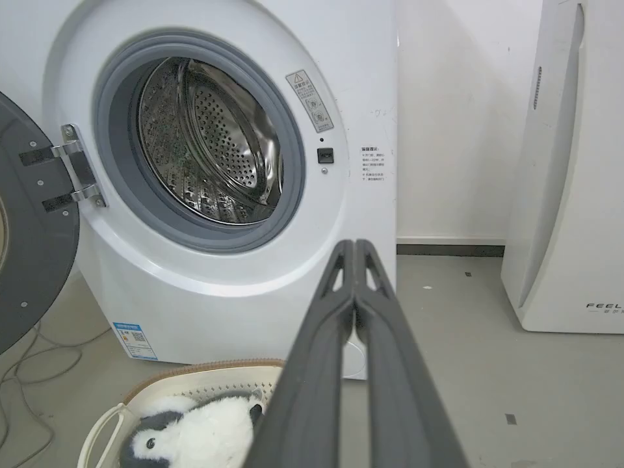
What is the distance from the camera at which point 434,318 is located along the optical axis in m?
0.782

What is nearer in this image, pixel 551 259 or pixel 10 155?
pixel 10 155

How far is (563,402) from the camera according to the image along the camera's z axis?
1.768ft

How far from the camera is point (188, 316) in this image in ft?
2.124

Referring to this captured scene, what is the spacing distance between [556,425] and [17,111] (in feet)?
3.233

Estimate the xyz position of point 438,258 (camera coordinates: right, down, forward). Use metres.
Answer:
(0.414, 0.079, 1.006)

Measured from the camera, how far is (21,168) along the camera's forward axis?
48.2 centimetres

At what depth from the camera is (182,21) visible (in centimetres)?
41.0

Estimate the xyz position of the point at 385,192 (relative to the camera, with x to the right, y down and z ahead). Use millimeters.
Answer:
(100, -58, 428)

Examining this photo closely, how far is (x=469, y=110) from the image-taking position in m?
0.787

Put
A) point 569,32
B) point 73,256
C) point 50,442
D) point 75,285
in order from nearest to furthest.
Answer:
point 569,32
point 73,256
point 50,442
point 75,285

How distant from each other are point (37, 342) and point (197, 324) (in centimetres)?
60.4

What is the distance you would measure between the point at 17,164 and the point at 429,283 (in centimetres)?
90.1

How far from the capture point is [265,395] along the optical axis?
0.568 meters

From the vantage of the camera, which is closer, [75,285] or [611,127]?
[611,127]

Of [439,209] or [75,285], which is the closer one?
[439,209]

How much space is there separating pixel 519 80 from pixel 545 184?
344mm

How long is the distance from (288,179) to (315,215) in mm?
69

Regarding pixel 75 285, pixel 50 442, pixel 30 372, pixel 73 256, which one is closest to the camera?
pixel 73 256

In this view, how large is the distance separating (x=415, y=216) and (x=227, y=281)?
61.3 centimetres

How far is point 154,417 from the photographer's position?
1.690ft

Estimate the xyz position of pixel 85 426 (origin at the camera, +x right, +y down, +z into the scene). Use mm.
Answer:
(-449, 383, 669)

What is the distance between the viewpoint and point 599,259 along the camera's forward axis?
0.544m
